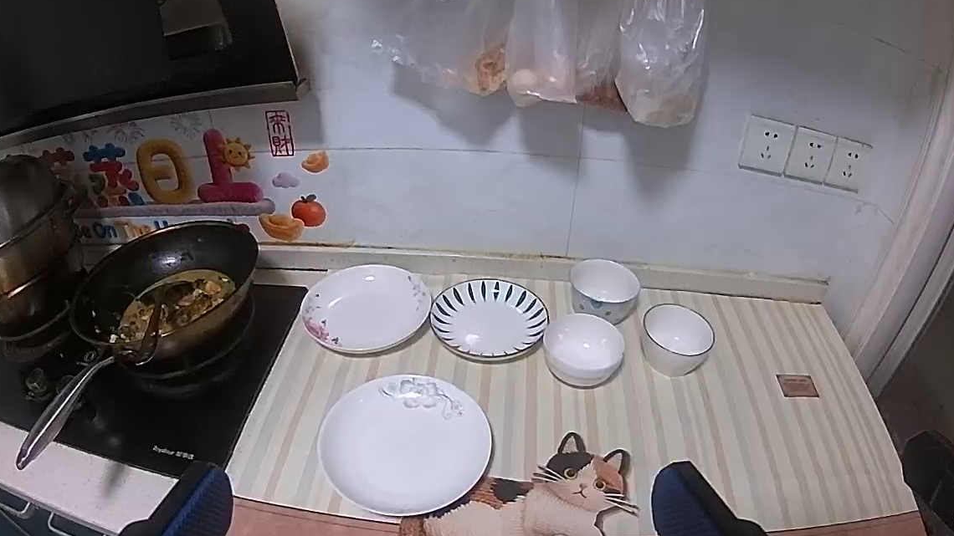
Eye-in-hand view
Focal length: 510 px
If the steel pot at (3,233) were slid straight up to the top edge of the photo, would it still be in the right half?
No.
If this photo were mirrored by mistake, on which side of the printed cat would the wok appear, right or left?
Right.
If you average the pixel positions of the printed cat and the wok, is the result to the right or left of the printed cat?
Left.
